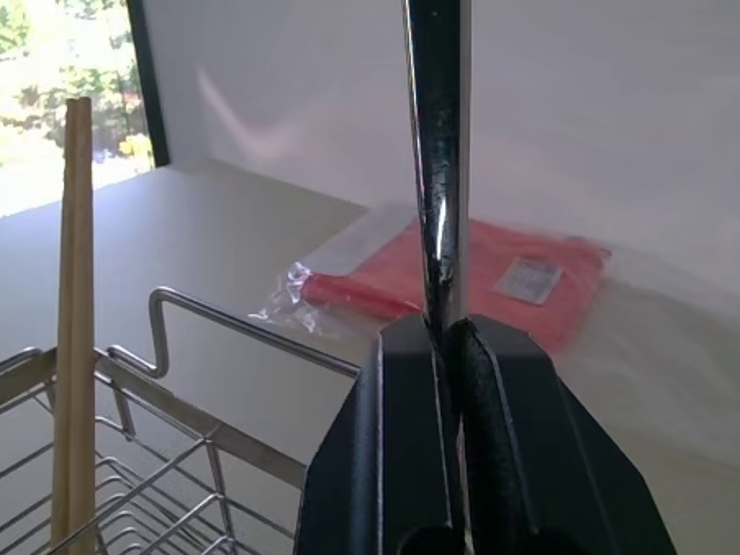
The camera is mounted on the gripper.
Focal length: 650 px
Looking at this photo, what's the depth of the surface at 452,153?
Approx. 0.088 m
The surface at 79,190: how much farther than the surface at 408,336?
Approx. 0.138 m
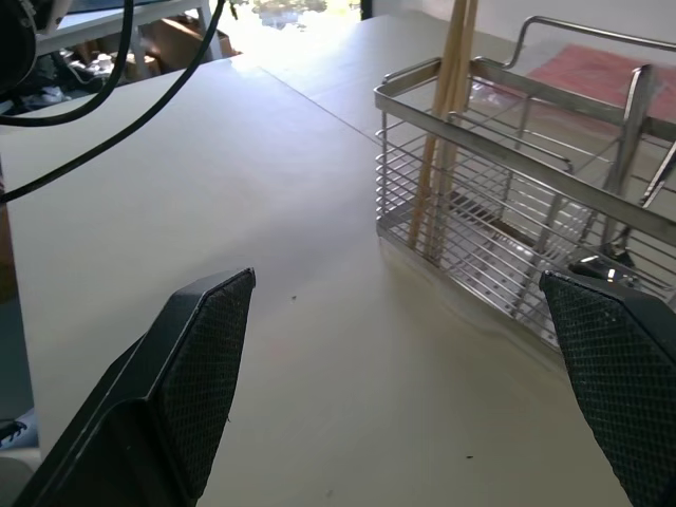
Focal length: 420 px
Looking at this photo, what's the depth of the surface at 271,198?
Approx. 0.446 m
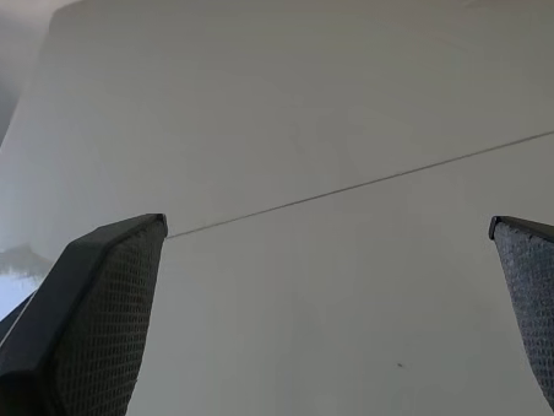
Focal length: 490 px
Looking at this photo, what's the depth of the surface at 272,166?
Approx. 0.313 m
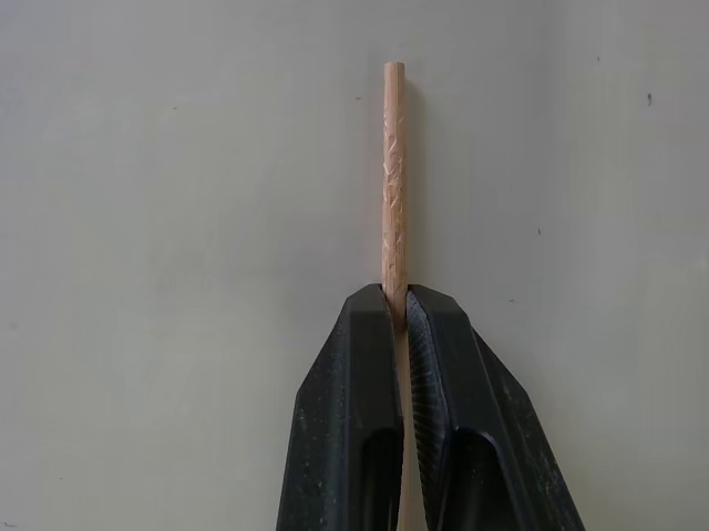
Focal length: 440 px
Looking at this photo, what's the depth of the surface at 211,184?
Approx. 0.104 m
